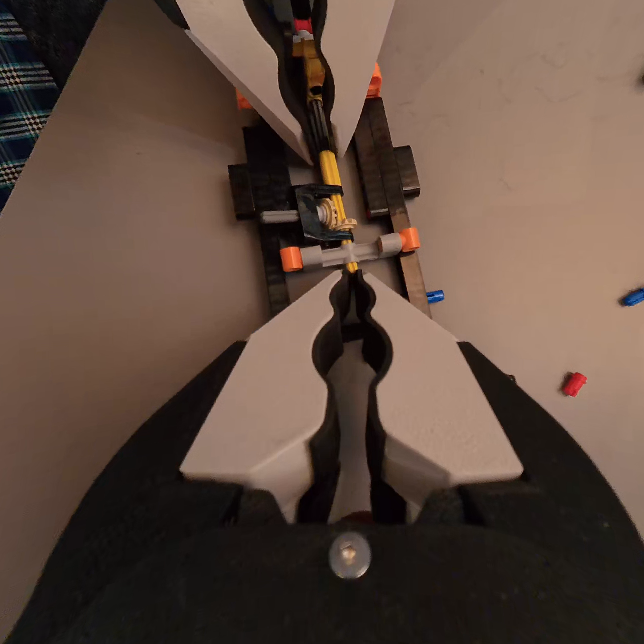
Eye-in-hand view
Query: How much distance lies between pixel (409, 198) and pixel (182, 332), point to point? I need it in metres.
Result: 0.115 metres.
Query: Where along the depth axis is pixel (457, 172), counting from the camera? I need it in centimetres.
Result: 15.6 centimetres.
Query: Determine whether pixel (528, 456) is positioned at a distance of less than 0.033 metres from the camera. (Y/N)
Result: N.
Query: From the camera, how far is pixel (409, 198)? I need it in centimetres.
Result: 15.6 centimetres.
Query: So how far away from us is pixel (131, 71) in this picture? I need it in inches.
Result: 6.5 inches.
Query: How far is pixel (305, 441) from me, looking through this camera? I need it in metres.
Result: 0.070 metres.
